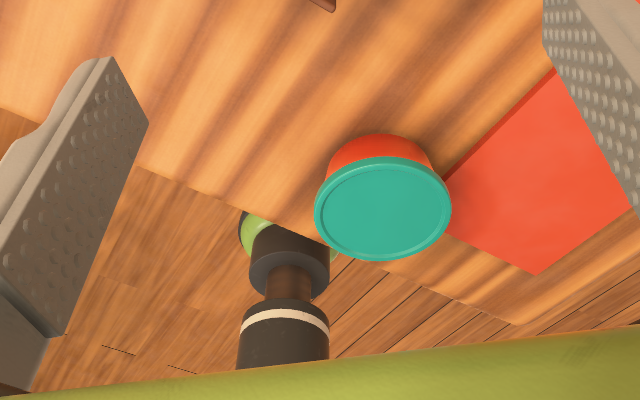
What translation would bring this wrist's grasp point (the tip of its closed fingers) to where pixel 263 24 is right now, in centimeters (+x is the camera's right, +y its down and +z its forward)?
(-3.9, -8.0, 23.5)

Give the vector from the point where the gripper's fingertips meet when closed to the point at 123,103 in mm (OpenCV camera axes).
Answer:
(-51, 13, 3)

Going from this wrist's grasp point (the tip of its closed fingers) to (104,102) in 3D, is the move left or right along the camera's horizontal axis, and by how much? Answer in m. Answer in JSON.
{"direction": "left", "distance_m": 0.053}

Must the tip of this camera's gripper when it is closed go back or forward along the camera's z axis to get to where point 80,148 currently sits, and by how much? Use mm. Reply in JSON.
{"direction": "back", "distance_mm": 19}

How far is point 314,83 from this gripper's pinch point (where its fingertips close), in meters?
0.270

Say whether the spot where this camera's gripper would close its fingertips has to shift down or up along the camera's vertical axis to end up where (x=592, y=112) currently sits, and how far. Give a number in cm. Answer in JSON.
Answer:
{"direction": "down", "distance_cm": 2.1}

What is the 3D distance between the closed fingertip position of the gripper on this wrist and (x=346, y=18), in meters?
0.246

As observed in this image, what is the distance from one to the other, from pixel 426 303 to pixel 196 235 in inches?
31.25

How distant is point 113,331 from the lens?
6.691ft

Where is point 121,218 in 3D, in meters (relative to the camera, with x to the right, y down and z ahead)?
(-0.577, 0.054, 1.637)

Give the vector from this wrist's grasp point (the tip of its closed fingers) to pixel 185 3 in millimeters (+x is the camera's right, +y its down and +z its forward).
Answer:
(-89, -91, 226)

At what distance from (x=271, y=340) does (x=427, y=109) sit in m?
0.343

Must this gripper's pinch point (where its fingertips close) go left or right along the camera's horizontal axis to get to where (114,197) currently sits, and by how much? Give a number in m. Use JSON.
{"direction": "left", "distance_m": 0.049}

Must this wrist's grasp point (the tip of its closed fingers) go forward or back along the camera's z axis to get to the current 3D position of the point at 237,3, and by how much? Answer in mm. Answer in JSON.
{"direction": "forward", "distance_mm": 225}

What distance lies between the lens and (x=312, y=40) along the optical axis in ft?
1.259

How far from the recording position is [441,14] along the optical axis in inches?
14.54

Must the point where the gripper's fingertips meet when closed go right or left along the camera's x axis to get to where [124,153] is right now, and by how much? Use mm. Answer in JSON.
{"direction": "left", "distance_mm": 50}

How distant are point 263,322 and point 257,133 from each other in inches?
11.69

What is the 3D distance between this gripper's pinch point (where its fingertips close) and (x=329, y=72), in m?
0.264

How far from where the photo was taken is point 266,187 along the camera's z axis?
0.477 metres
